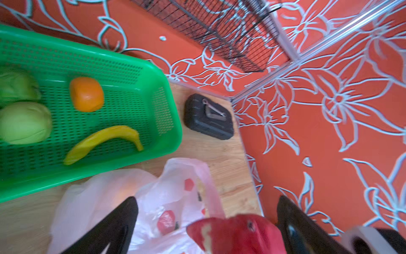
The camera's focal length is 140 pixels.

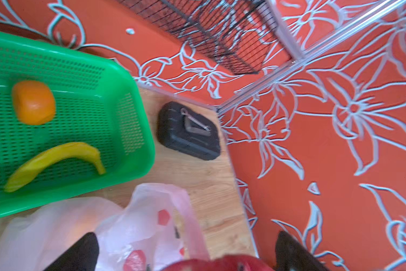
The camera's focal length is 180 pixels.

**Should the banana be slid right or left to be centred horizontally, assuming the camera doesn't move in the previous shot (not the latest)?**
right

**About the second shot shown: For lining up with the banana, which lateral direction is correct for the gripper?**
left

